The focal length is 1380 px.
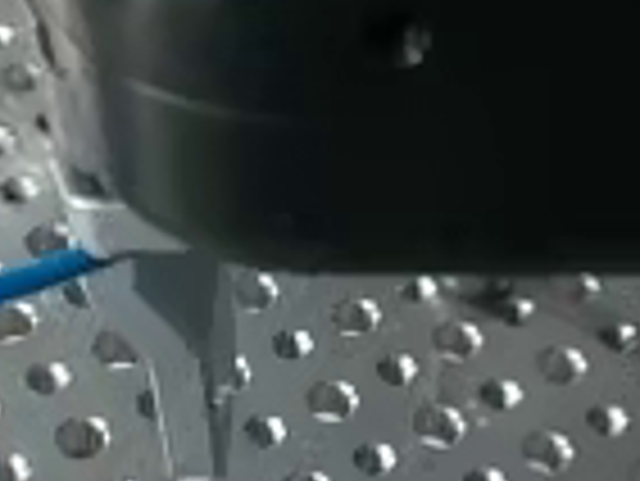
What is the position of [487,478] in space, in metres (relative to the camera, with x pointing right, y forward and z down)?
(0.030, 0.241, 0.042)

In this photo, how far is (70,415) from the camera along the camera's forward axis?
0.786 feet

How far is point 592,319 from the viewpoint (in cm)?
26.4

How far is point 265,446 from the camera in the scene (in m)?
0.240

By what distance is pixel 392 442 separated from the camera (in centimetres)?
24.3

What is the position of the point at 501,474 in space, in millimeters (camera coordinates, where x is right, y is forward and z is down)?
(32, 240, 41)

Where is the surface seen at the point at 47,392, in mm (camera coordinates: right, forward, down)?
(-48, 246, 27)

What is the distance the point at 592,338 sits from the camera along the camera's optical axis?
0.262 meters

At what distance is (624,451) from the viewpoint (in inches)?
9.66

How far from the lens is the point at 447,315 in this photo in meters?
0.262

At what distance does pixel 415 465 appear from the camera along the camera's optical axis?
0.787ft

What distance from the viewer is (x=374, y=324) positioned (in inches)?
10.23
